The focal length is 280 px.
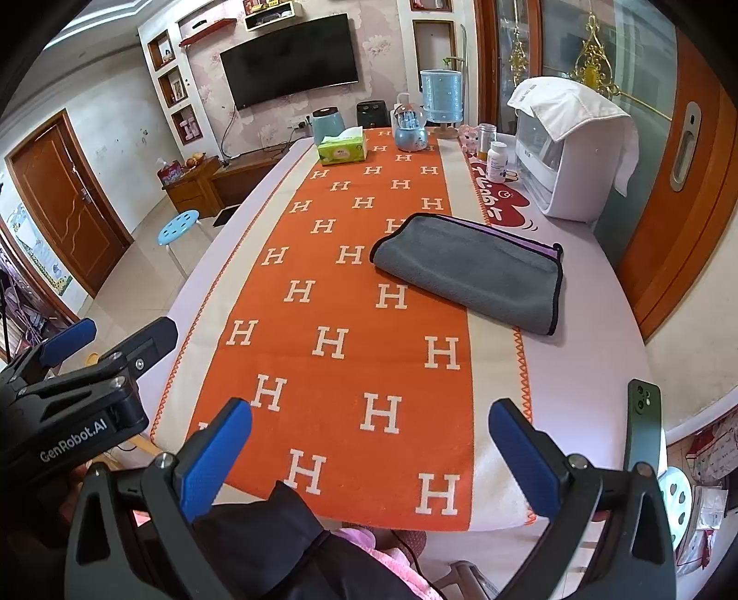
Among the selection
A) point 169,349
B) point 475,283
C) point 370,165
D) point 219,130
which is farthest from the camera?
point 219,130

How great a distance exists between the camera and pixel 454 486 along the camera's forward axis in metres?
0.25

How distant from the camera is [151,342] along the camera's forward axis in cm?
10.5

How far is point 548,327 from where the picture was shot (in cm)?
32.2

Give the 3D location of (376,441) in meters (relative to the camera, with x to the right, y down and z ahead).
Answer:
(0.007, 0.137, 0.292)

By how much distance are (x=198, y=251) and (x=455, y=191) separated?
2.09 metres

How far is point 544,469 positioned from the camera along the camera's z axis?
0.215ft

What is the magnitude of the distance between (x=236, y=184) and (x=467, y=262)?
2.42 m

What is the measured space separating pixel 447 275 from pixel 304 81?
2244mm

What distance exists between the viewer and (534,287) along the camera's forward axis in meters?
0.37

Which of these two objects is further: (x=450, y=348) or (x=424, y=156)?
(x=424, y=156)

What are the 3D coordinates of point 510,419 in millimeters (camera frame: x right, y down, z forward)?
(53, 38, 91)

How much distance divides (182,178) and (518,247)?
8.772 ft

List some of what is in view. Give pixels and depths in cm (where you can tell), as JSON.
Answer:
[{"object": "grey towel", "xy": [466, 273], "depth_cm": 40.6}, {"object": "green tissue box", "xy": [342, 149], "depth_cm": 69.4}, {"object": "white pill bottle", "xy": [497, 162], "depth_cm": 54.3}, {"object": "table", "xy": [595, 369], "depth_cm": 29.3}, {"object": "snow globe", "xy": [409, 127], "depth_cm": 68.5}, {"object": "dark green phone", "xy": [644, 425]}]

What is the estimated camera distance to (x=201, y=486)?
68 millimetres

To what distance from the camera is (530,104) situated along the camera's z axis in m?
0.38

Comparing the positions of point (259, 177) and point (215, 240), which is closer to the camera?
point (215, 240)

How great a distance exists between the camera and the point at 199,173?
1.91m
